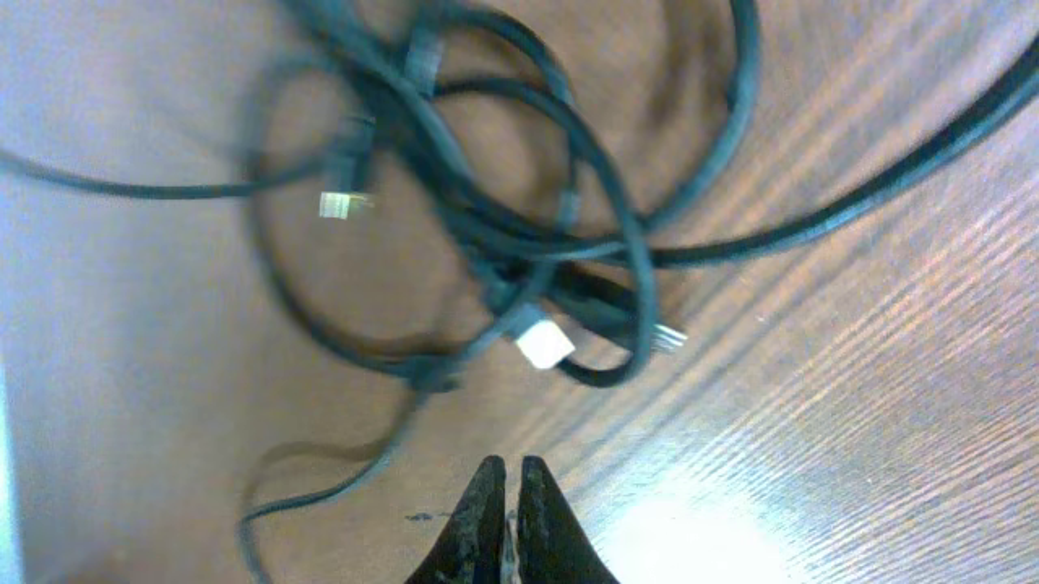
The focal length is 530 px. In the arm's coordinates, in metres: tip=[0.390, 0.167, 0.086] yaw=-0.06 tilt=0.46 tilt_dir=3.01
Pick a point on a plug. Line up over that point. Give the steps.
Plug: at (590, 297)
Going straight down, the gripper lands at: (633, 311)
Offset right in the picture ≈ -0.016 m
Offset up in the picture ≈ 0.000 m
Picture right, in the arm's axes = (cos(yaw), sin(yaw)) = (cos(-0.06), sin(-0.06)) = (0.998, -0.060)
Picture up, in the arm's axes = (-sin(yaw), cos(yaw)) = (0.060, 0.998)
Move = offset right · picture right + offset up · picture up = -0.016 · (0.998, -0.060) + 0.000 · (0.060, 0.998) = (-0.016, 0.001) m
Target = tip + move = (0.390, 0.167) + (-0.016, 0.001) = (0.374, 0.168) m
Length of the move = √((-0.016)² + 0.001²) = 0.016 m
Lined up already (within 0.02 m)? 0.016 < 0.02, so yes
